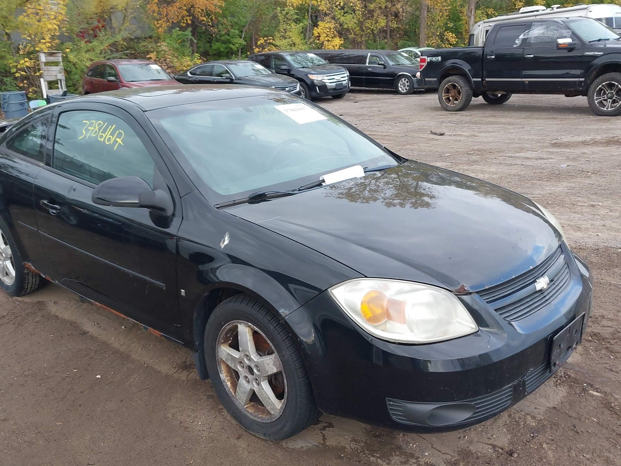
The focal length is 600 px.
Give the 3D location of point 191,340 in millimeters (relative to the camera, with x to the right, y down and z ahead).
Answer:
(-625, 564, 3158)

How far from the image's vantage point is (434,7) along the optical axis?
33.9 m

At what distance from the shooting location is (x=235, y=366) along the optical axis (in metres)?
2.93

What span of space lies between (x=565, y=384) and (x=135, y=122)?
2.81 meters

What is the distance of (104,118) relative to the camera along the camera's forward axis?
12.0 feet

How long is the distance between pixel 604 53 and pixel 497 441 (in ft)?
37.3

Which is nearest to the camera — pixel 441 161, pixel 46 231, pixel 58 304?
pixel 46 231

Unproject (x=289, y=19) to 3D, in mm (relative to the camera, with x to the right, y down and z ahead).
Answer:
(-1096, -10815, 30828)

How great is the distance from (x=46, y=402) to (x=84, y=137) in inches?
63.8

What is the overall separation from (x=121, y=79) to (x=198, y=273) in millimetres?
13929

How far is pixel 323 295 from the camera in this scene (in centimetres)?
251

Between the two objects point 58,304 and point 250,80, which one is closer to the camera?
point 58,304

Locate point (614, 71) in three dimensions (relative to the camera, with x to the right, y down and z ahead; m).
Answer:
(6.06, -3.22, 12.30)

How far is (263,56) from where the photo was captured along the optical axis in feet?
67.6

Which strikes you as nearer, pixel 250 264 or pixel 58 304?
pixel 250 264

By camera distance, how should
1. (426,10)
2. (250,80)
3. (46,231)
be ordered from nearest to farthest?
(46,231) → (250,80) → (426,10)

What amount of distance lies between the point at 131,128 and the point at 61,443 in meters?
1.73

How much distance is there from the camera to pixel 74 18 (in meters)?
23.0

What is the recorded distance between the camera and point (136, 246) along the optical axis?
3256mm

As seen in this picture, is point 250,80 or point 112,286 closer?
point 112,286

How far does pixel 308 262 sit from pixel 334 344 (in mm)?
363

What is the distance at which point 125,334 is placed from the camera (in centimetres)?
412

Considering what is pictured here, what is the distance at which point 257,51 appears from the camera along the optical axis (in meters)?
30.7
